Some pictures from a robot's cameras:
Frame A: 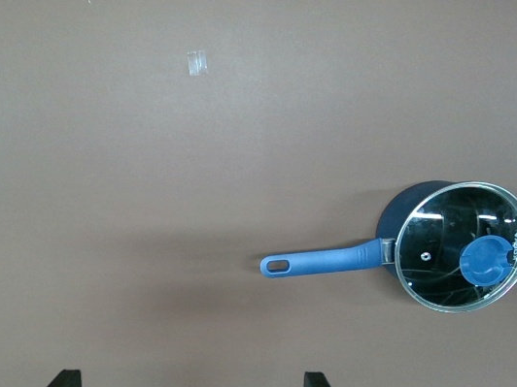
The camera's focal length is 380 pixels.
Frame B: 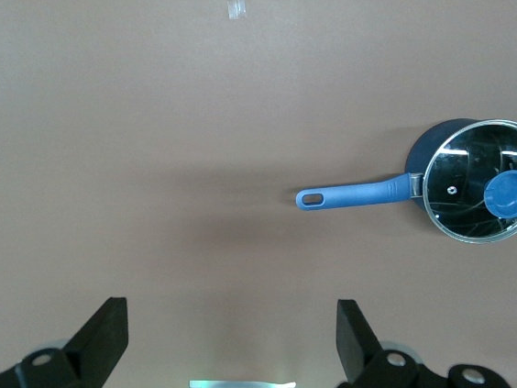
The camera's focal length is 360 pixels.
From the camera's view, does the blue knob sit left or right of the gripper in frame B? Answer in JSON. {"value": "right"}
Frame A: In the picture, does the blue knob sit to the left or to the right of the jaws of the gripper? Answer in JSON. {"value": "right"}
